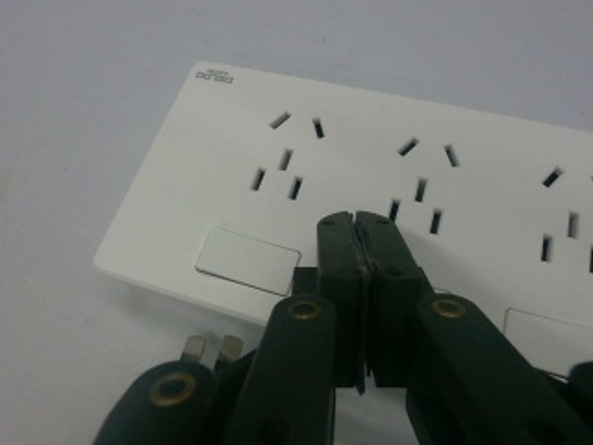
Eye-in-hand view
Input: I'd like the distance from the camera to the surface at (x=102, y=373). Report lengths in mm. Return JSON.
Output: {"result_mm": 139}
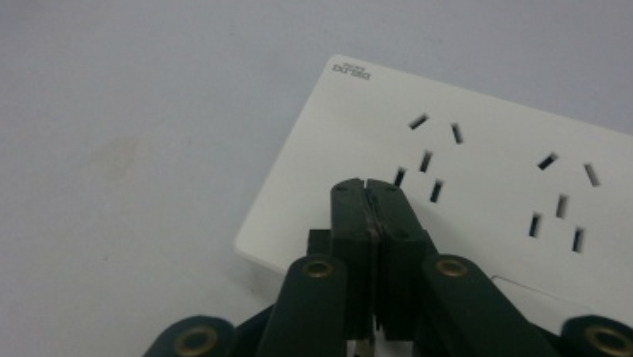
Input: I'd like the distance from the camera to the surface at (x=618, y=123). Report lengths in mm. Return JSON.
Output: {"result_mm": 148}
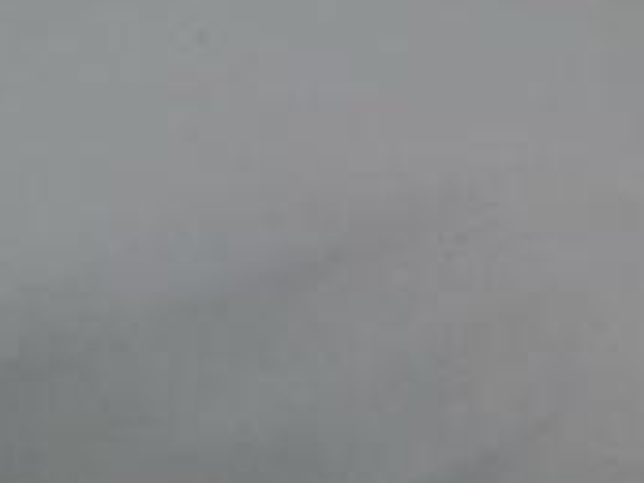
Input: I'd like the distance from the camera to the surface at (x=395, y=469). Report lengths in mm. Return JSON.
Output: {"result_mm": 153}
